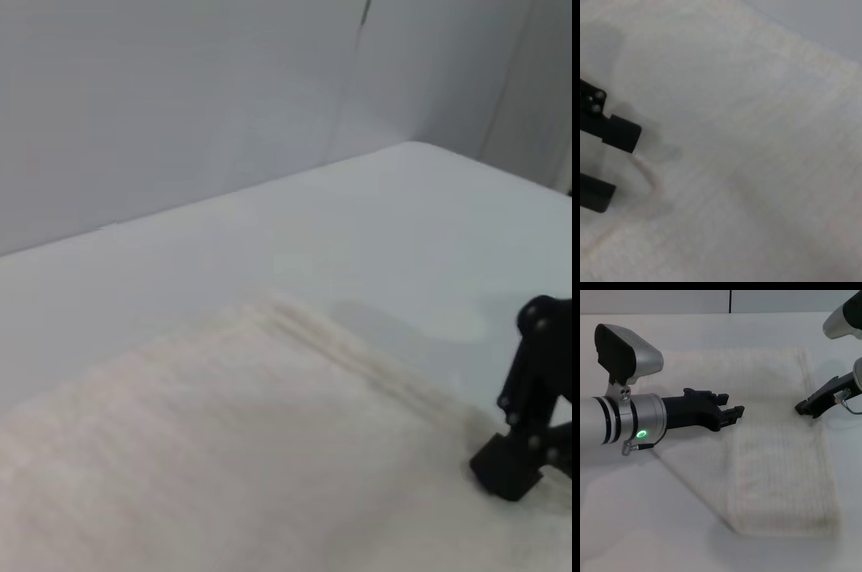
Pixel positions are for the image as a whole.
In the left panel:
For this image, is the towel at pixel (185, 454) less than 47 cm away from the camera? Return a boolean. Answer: True
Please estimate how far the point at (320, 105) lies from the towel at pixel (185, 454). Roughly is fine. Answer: Approx. 37 cm.
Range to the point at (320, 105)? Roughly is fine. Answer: Approx. 57 cm.
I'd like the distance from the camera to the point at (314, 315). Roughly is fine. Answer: Approx. 38 cm.
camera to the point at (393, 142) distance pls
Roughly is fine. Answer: Approx. 72 cm.
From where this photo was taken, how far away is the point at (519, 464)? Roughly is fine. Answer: Approx. 28 cm.
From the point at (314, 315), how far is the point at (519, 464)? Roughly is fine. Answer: Approx. 13 cm.
